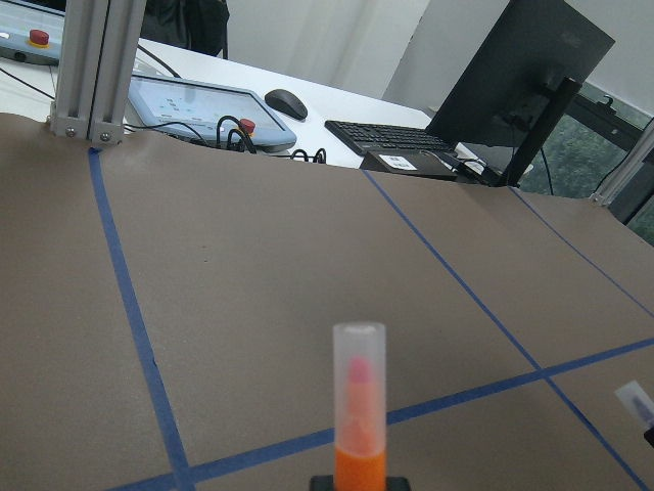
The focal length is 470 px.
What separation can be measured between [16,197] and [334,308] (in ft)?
0.958

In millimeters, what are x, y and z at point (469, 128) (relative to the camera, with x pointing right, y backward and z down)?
(306, -1021, -256)

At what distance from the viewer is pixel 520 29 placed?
0.878 meters

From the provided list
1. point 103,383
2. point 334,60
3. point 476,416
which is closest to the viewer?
point 103,383

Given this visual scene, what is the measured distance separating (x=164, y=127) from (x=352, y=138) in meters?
0.489

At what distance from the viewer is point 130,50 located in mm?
461

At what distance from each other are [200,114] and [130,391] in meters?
0.657

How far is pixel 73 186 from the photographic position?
0.438 m

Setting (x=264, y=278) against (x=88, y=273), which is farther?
(x=264, y=278)

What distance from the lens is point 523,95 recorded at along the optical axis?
41.38 inches

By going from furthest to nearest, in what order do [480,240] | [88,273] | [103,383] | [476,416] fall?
1. [480,240]
2. [476,416]
3. [88,273]
4. [103,383]

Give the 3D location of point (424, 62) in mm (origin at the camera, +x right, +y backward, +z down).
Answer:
(473, -2299, -895)

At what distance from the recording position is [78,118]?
479 millimetres

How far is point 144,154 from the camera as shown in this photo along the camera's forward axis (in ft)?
1.731

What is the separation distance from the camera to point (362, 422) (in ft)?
0.455

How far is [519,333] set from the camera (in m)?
0.559

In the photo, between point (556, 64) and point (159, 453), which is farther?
point (556, 64)

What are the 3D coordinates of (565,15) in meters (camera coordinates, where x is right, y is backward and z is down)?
(0.473, -0.936, -0.459)

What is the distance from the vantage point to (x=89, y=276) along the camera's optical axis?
0.363m

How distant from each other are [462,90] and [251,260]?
646mm

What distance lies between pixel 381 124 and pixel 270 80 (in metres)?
0.338

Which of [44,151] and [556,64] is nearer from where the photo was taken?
[44,151]

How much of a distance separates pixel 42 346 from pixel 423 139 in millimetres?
1207
